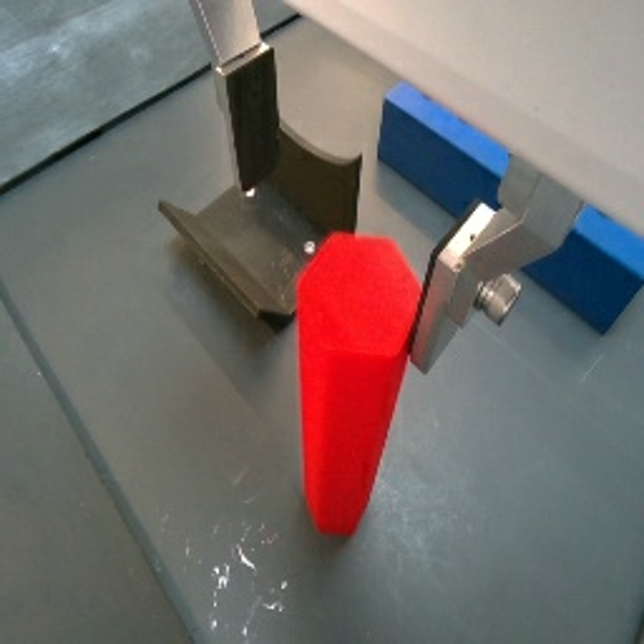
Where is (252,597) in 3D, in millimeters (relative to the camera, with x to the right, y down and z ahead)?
(-35, 117, 220)

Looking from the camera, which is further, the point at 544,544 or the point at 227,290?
the point at 227,290

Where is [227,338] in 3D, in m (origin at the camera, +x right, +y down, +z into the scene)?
(-0.066, 0.009, 0.297)

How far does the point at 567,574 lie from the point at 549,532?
0.060 feet

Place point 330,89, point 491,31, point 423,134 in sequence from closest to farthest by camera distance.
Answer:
point 491,31
point 423,134
point 330,89

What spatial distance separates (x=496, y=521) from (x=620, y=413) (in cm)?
11.4

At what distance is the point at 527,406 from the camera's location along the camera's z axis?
0.890ft

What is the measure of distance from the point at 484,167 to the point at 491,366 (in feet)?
0.391

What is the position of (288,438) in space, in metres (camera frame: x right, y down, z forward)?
(-0.018, 0.059, 0.261)

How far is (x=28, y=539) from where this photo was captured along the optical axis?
193 millimetres

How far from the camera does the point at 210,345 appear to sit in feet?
0.964

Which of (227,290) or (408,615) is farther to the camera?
(227,290)

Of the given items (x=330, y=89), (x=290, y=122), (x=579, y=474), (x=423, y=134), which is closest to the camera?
(x=579, y=474)

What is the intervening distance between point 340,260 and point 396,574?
0.524 ft

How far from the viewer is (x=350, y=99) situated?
0.437 metres

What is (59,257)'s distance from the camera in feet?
1.093

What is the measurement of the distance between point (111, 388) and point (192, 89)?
291 mm

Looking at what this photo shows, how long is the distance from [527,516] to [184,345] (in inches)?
9.70

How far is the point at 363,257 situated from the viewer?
135mm

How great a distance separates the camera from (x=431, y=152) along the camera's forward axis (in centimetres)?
34.1

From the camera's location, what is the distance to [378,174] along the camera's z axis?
38.1 cm

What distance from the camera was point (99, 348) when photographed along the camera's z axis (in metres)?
0.293

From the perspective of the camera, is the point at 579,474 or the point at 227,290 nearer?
the point at 579,474
